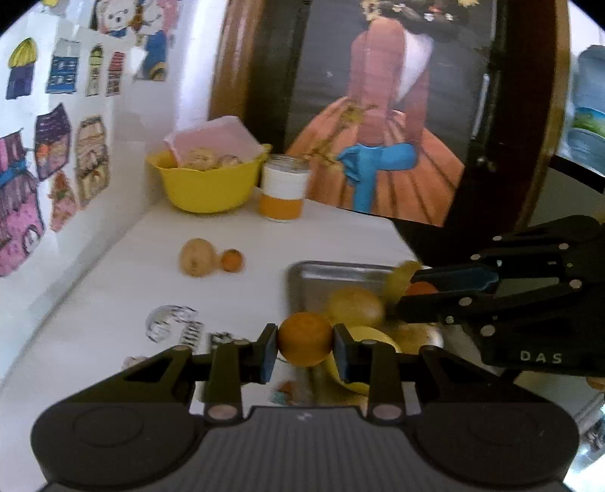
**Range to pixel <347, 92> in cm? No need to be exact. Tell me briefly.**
Roughly 67 cm from the viewpoint.

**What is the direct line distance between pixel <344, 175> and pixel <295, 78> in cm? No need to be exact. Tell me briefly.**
About 32 cm, straight-line.

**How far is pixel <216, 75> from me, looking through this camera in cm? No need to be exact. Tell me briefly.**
Looks like 46 cm.

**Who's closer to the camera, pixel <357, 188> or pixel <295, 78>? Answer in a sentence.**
Pixel <295, 78> sits closer.

